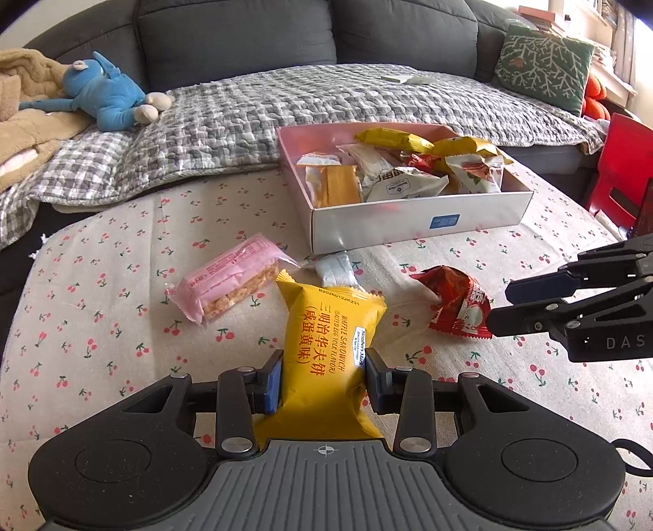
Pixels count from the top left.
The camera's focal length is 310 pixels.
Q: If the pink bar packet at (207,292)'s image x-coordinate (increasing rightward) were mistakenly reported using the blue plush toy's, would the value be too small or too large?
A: too small
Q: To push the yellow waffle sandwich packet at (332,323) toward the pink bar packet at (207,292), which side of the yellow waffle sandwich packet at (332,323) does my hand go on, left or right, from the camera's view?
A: right
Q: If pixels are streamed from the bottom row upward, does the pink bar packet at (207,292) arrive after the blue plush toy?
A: no
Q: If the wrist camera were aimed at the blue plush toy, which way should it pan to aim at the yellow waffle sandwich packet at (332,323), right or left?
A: right
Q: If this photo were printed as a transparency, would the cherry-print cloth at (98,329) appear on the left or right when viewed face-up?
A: left
